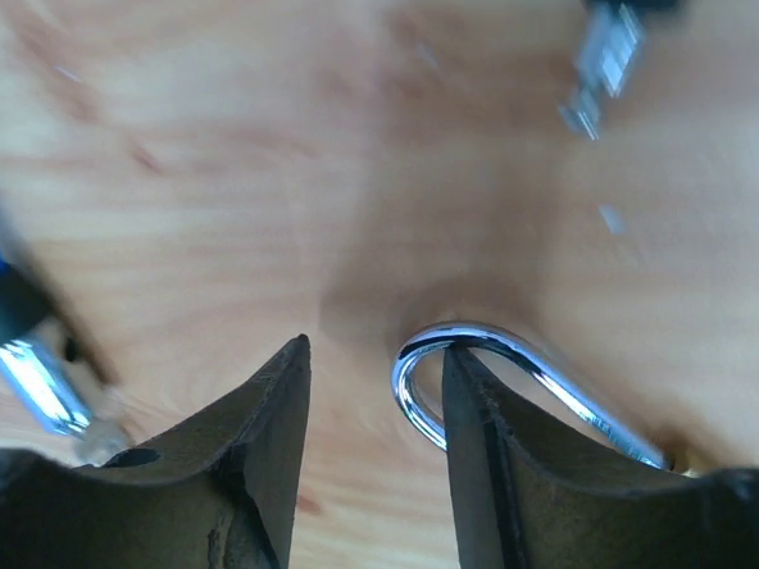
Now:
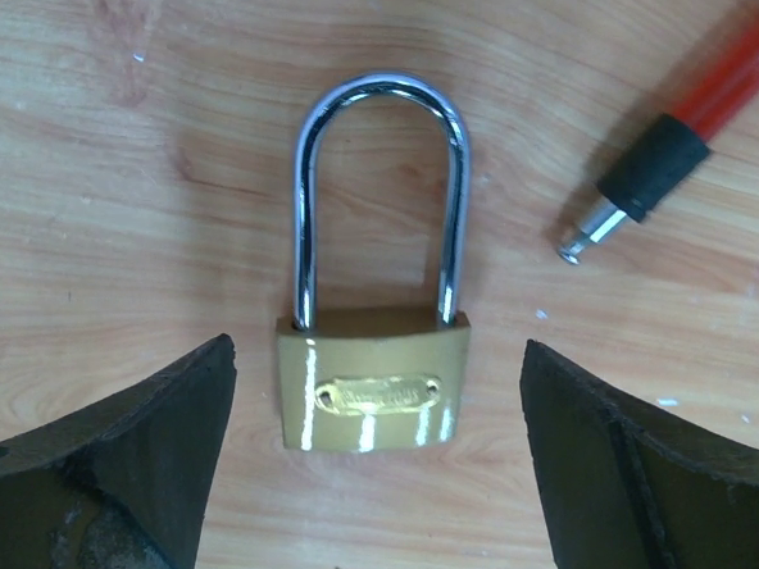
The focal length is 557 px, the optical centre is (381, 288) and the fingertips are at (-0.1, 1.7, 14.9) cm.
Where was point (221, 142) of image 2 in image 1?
[162, 128]
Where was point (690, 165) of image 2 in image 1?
out of view
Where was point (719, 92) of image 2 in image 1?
out of view
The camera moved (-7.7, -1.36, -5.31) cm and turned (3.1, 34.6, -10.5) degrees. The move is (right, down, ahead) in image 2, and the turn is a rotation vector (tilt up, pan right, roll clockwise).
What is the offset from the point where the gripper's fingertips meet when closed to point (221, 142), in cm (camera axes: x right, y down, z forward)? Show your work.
Match in image 1: (162, 128)
Lens distortion: small
With the camera's turn undone = (162, 128) rotated by (-3.1, -34.6, 10.5) degrees = (-361, -28)
Shift in x = -361 - 221 = -582 px
Pixels from centre = -361 - 381 = -742 px
Depth = (focal length * move right - pixels from centre * move ahead) / shift = (557 * (-7.7) - (-742) * (-5.31)) / (-582) = (-4288.9 - 3940.02) / (-582) = -8228.92 / (-582) = 14.1 cm
Right of the camera = (x - centre x) * depth / focal length = (221 - 381) * 14.1 / 557 = -4.1 cm
Down from the camera = (y - centre y) * depth / focal length = (142 - 288) * 14.1 / 557 = -3.7 cm
From the fingertips = (right, down, depth) - fingertips = (-4.1, -3.7, 14.1) - (-0.1, 1.7, 14.9) = (-4.0, -5.4, -0.8) cm
Between the fingers? no
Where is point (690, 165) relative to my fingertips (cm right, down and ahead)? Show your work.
Match in image 1: out of view, so can't triangulate
Depth by eye ~ 14.2 cm
Right of the camera = (x - centre x) * depth / focal length = (690 - 381) * 14.2 / 557 = 7.9 cm
Down from the camera = (y - centre y) * depth / focal length = (165 - 288) * 14.2 / 557 = -3.1 cm
From the fingertips = (right, down, depth) - fingertips = (7.9, -3.1, 14.2) - (-0.1, 1.7, 14.9) = (8.0, -4.8, -0.7) cm
Between the fingers? no
